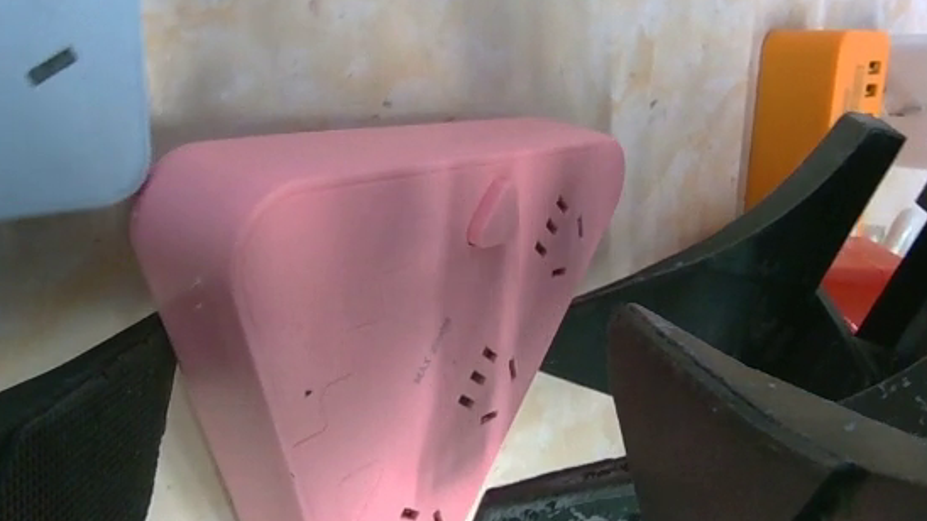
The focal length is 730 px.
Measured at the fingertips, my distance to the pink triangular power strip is 2.2 centimeters.
